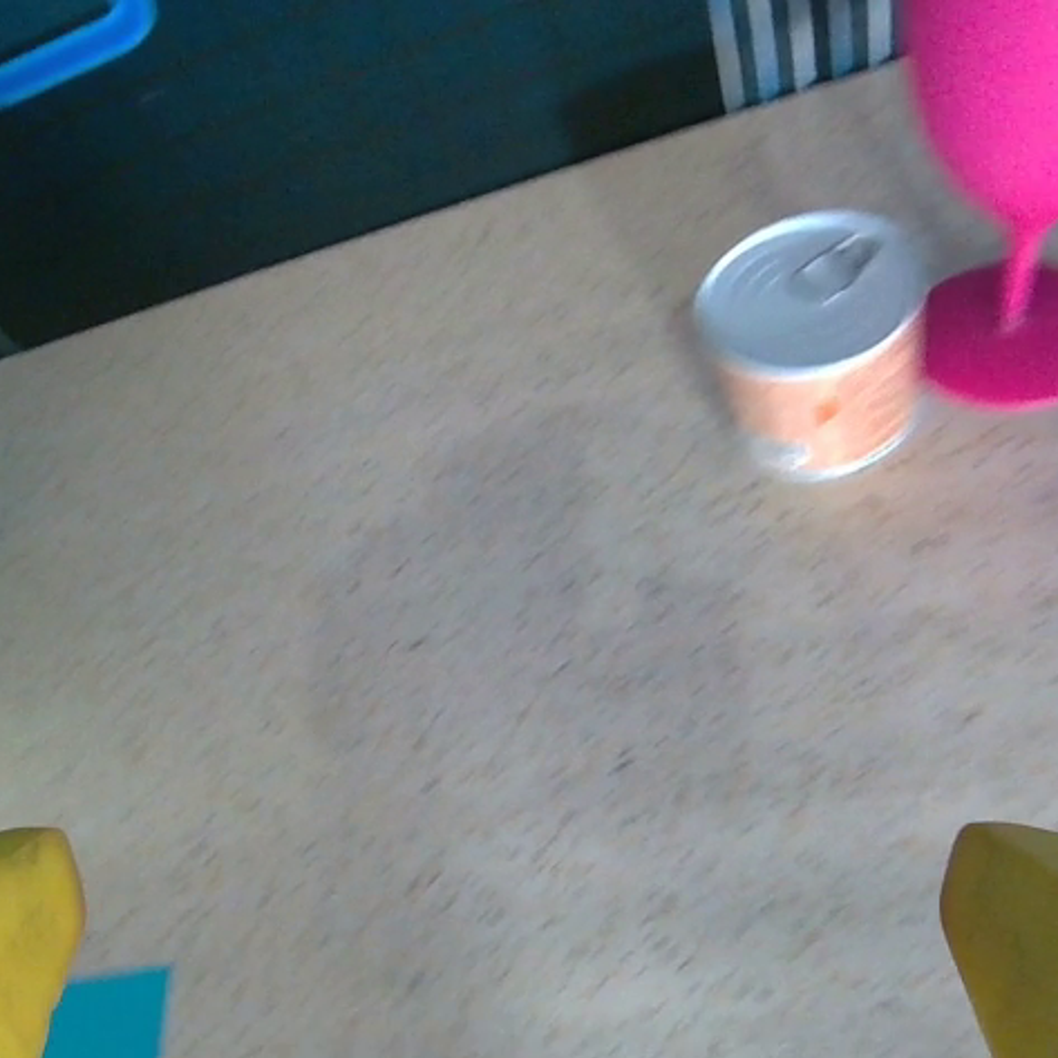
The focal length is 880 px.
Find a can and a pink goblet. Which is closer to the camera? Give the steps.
Can: pixel (813, 307), depth ≈ 30.8 cm
Pink goblet: pixel (1045, 99), depth ≈ 23.0 cm
Compare the depths: 23.0 < 30.8
Answer: pink goblet
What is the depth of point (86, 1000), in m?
0.338
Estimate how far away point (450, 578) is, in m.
0.382
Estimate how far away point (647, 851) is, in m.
0.295
